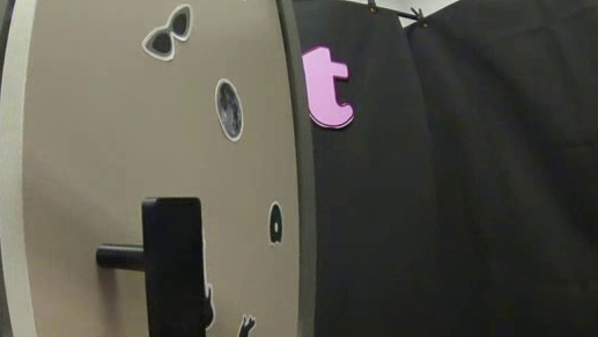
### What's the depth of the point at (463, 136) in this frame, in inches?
The distance between the lens and the point at (463, 136) is 35.1 in.

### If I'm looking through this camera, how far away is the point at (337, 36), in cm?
The point at (337, 36) has a depth from the camera of 85.6 cm.

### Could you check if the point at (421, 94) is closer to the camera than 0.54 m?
No.

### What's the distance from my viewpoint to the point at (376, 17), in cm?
The camera sees the point at (376, 17) at a depth of 90.2 cm.

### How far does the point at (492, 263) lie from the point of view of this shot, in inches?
The estimated depth of the point at (492, 263) from the camera is 32.0 in.

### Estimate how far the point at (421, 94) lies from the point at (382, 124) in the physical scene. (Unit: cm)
Between the point at (382, 124) and the point at (421, 94), the distance is 16.4 cm.

